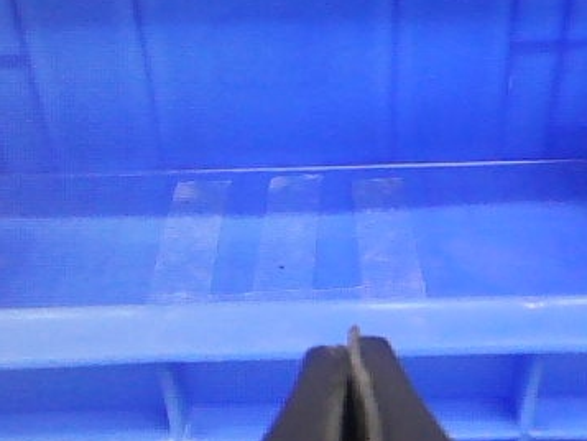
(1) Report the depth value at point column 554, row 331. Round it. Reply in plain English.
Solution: The camera's distance to point column 554, row 331 comes out to 6 in.
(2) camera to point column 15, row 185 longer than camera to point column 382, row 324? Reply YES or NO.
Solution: YES
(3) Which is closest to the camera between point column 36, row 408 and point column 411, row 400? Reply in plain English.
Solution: In the depth comparison of point column 36, row 408 and point column 411, row 400, the closer one is point column 411, row 400.
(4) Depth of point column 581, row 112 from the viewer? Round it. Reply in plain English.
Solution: Point column 581, row 112 has a depth from the camera of 17 in.
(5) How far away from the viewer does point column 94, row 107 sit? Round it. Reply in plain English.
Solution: Point column 94, row 107 lies at roughly 17 in from the camera.
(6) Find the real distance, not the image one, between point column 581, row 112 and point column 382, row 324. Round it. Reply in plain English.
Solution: The real-world distance between point column 581, row 112 and point column 382, row 324 is approximately 13 in.
